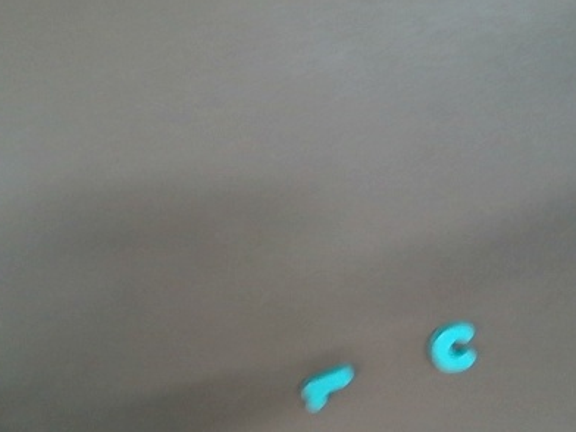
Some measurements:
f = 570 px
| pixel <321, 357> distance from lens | 0.29 m |
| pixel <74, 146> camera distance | 0.27 m |
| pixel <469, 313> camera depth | 0.30 m |
